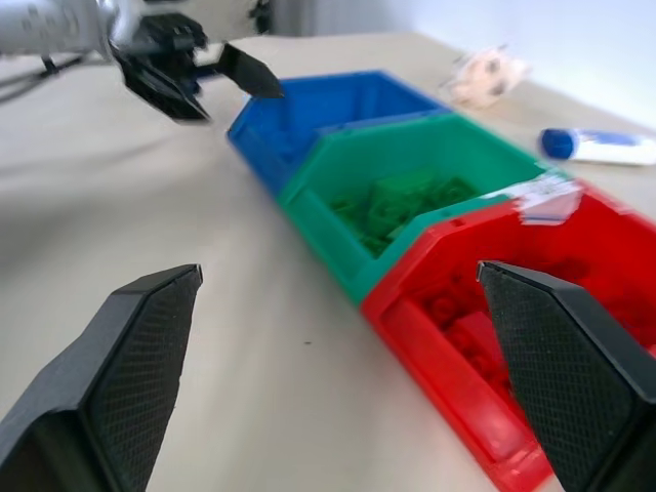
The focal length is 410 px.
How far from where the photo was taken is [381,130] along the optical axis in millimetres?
318

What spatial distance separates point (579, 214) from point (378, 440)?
206 millimetres

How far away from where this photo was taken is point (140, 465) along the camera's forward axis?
0.07 meters

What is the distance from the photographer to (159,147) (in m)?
0.43

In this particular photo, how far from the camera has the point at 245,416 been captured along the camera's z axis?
0.23 meters

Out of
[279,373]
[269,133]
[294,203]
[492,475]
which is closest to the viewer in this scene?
[492,475]

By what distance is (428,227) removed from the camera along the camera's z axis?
0.23 meters

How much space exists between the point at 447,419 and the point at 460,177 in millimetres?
220

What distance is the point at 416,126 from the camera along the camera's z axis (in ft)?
1.10

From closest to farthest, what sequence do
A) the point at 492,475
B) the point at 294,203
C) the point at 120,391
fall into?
the point at 120,391 < the point at 492,475 < the point at 294,203

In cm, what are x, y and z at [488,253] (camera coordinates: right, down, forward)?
(10.6, 0.5, 25.9)

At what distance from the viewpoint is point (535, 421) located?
0.255ft

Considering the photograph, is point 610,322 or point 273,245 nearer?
point 610,322

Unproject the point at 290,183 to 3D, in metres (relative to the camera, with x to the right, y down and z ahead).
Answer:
(-0.025, -0.047, 0.311)

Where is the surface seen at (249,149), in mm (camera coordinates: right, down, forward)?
(-66, -86, 364)

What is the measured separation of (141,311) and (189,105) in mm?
266

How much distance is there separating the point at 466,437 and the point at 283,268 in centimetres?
17.4

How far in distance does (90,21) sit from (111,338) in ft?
1.04

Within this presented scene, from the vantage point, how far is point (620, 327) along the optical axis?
67 millimetres

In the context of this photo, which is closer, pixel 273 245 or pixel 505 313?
pixel 505 313

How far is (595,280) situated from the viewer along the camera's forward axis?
0.861 ft

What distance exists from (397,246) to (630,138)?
0.42 metres
